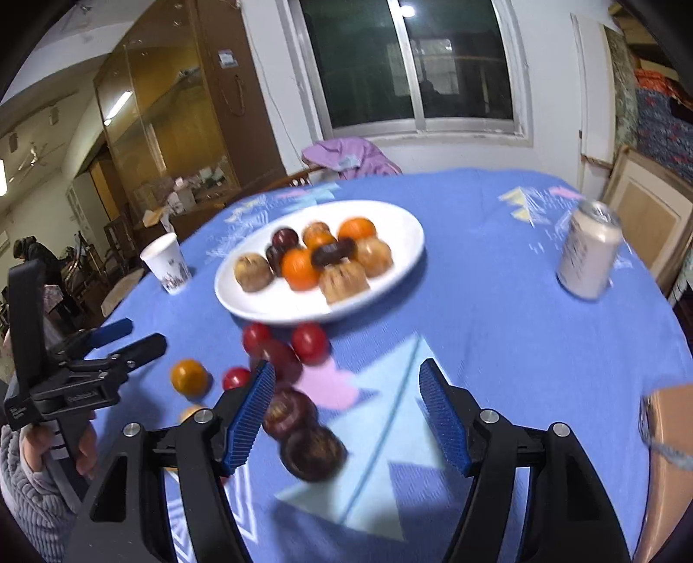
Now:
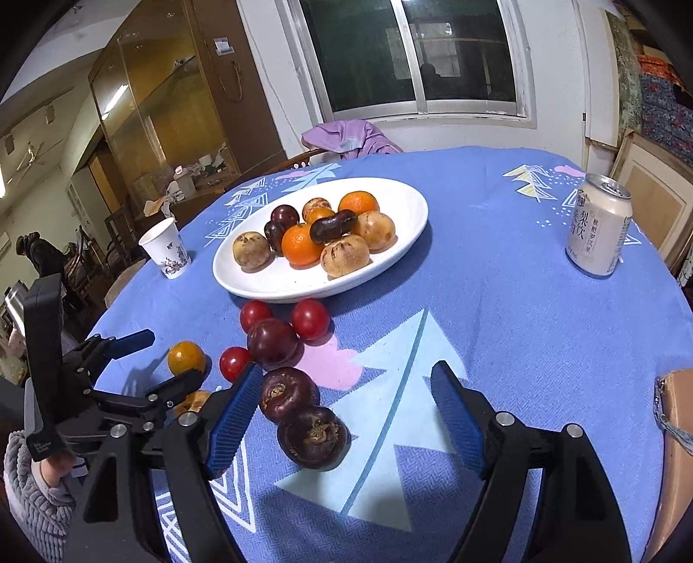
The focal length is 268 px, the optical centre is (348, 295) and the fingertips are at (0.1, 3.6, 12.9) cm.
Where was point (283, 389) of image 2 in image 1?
[284, 408]
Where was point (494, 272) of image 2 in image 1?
[487, 297]
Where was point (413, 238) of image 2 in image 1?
[409, 265]
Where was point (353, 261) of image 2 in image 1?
[351, 287]
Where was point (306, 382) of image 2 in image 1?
[305, 402]
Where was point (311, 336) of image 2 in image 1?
[310, 359]
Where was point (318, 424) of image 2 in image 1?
[317, 441]
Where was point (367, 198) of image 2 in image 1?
[365, 224]
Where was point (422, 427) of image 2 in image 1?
[414, 444]
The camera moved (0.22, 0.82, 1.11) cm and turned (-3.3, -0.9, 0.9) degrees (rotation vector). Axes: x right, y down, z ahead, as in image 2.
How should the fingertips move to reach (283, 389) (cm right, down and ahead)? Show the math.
Same point in image 1: (284, 408)
Lens distortion: small
With the camera's turn undone = (284, 408) rotated by (3.3, 0.9, -0.9) degrees = (291, 391)
Shift in x = 291 - 283 = 8 px, too small to triangulate
Depth: about 16.8 cm
Right of the camera: about -4.4 cm
Down from the camera: about 6.3 cm
Offset = (right, down, depth) - fingertips = (-4.4, 6.3, 16.8) - (0.1, 3.6, 12.9) = (-4.5, 2.7, 3.9) cm
Between the fingers? no
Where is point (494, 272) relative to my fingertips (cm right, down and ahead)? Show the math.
Same point in image 1: (487, 297)
Lens distortion: too large to triangulate
Depth: about 22.3 cm
Right of the camera: about 13.7 cm
Down from the camera: about -2.1 cm
Offset = (right, down, depth) - fingertips = (13.7, -2.1, 22.3) - (0.1, 3.6, 12.9) = (13.6, -5.7, 9.4) cm
Between the fingers? no
